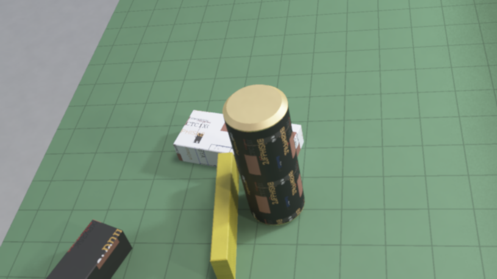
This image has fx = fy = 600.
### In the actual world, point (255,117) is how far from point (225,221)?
Around 11.0 cm

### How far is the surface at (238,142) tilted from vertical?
Around 0°

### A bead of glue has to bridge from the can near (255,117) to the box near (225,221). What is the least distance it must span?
Around 1.2 cm

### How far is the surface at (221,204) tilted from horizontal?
Around 0°

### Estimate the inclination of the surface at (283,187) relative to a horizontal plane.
Around 90°

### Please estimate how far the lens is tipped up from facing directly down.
Around 45°

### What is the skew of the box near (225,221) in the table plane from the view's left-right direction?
Around 89°

